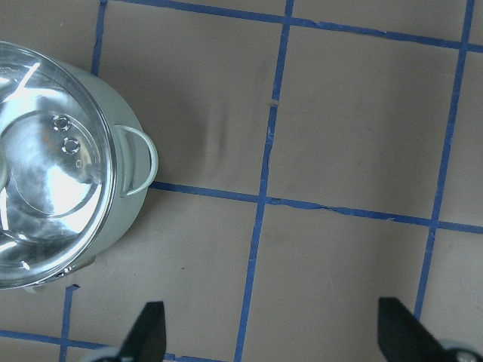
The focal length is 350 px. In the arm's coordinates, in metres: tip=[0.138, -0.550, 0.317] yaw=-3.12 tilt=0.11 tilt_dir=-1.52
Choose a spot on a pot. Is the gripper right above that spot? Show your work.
Pot: at (79, 157)
Going straight down, the gripper lands at: (253, 223)
Gap right in the picture: about -0.214 m
Gap up in the picture: about 0.090 m
Picture right, in the arm's axes = (cos(yaw), sin(yaw)) = (cos(-3.12), sin(-3.12)) = (-1.000, -0.022)
Picture up, in the arm's axes = (-sin(yaw), cos(yaw)) = (0.022, -1.000)
Move = gap right * picture right + gap up * picture up = -0.214 * (-1.000, -0.022) + 0.090 * (0.022, -1.000) = (0.216, -0.085) m
Target = tip + move = (0.138, -0.550) + (0.216, -0.085) = (0.354, -0.635) m
Length of the move = sqrt(0.216^2 + (-0.085)^2) = 0.232 m
Lined up (within 0.02 m)? 0.232 >= 0.02, so no
